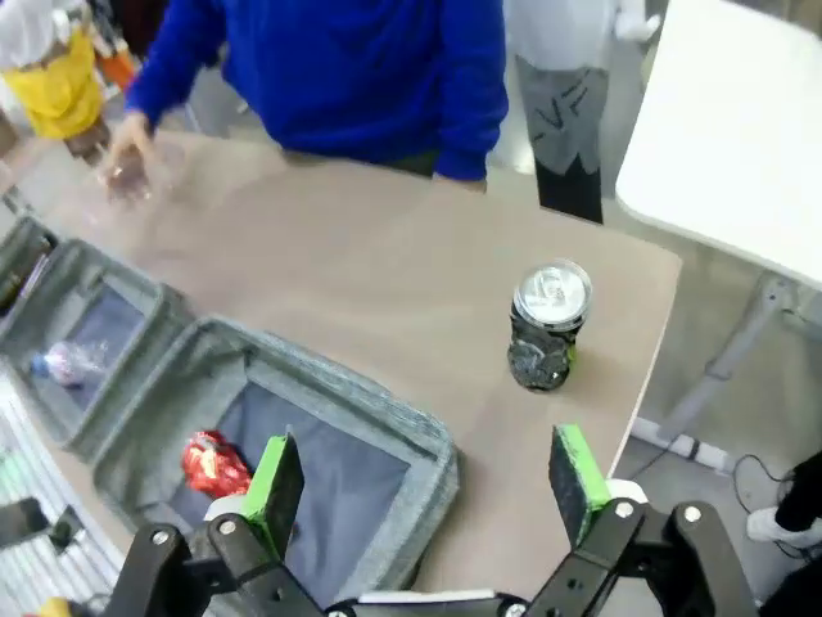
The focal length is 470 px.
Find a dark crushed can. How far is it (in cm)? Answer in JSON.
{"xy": [549, 328], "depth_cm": 31.2}
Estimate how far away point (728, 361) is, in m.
0.781
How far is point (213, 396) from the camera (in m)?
0.457
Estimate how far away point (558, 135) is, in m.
1.047
